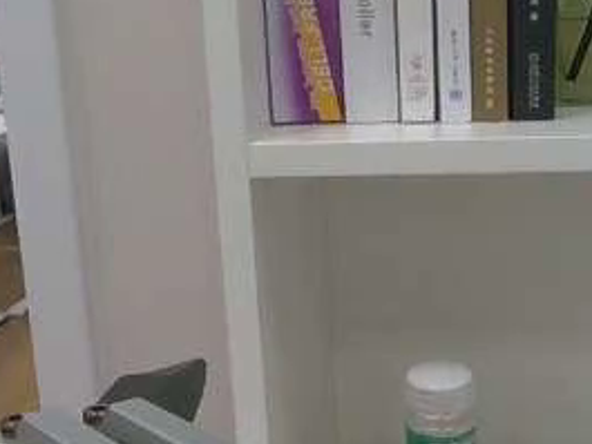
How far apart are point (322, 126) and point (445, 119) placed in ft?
0.229

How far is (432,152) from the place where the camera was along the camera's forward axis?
17.24 inches

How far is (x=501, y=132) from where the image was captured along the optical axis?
0.444 metres

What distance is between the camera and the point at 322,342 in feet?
2.232

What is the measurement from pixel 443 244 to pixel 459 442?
0.224 meters

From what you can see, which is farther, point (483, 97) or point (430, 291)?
point (430, 291)

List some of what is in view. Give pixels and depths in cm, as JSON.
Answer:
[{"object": "capped bottle", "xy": [436, 404], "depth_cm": 49.3}]

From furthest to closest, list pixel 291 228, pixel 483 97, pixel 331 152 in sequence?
pixel 291 228 > pixel 483 97 > pixel 331 152

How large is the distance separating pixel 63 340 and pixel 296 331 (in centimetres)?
28.2

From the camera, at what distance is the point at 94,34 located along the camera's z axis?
711 mm

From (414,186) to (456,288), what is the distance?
91mm

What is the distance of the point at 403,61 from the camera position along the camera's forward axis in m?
0.482

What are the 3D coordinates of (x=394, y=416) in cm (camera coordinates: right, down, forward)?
(8.3, 16.2, 73.8)

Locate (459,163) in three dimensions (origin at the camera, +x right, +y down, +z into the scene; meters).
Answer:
(0.082, -0.029, 0.437)

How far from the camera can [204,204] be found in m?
0.730

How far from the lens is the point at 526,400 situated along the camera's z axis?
715mm

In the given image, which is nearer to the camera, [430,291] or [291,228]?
[291,228]

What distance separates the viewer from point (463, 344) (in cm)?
71.2
